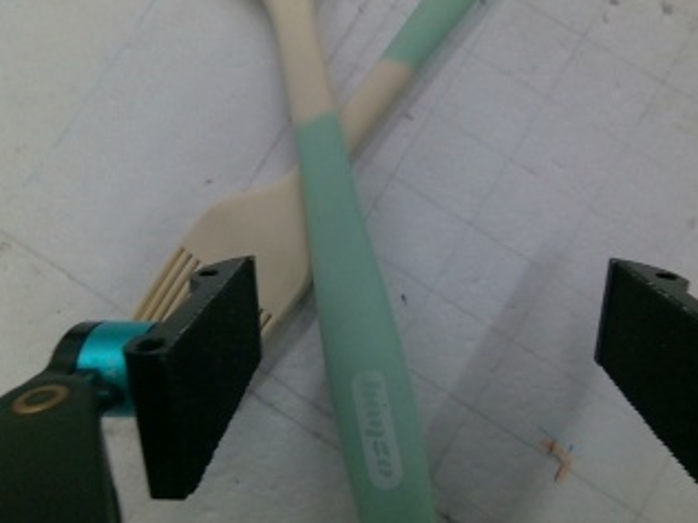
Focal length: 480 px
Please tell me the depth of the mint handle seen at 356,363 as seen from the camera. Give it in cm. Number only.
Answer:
9.4
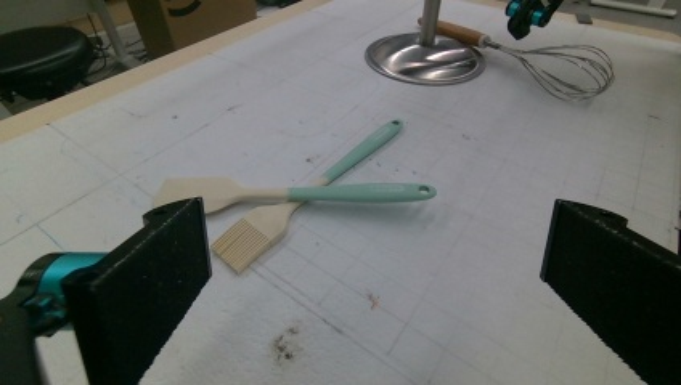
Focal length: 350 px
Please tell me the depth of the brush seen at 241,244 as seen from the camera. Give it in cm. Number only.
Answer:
23.1
